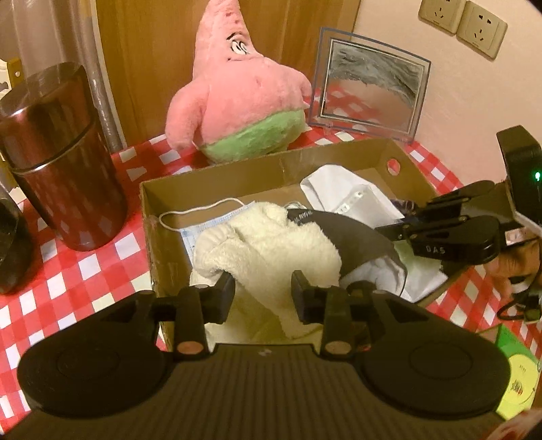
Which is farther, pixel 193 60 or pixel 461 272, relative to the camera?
pixel 193 60

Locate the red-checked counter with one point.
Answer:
(88,267)

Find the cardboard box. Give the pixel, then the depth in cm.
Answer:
(217, 176), 26.7 cm

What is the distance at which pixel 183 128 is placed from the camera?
0.256 metres

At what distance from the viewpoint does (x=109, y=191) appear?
23.9 centimetres

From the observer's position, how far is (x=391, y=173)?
33.9cm

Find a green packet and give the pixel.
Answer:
(518, 372)

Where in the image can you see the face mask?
(192,234)

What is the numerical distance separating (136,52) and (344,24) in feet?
1.376

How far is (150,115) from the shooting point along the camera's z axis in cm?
34.0

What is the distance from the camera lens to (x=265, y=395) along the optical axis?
0.044m

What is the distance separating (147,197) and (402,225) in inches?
10.31

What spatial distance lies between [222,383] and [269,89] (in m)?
0.278

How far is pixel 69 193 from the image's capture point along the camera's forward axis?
18.8 centimetres

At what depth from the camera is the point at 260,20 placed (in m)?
0.318

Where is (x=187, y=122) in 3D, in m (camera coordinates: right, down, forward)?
(-0.085, -0.101, 0.256)

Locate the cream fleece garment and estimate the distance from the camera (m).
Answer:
(271,247), 0.157 m

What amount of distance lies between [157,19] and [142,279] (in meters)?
0.322

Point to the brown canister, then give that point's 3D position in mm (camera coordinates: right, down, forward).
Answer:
(61, 156), at (-174, -50, 160)

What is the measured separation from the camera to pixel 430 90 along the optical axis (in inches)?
14.69

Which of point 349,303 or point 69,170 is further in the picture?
point 69,170

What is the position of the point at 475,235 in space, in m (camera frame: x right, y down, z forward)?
(0.165, 0.017, 0.146)

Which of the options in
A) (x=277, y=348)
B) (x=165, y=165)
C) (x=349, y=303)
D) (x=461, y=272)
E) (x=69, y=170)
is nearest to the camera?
(x=277, y=348)
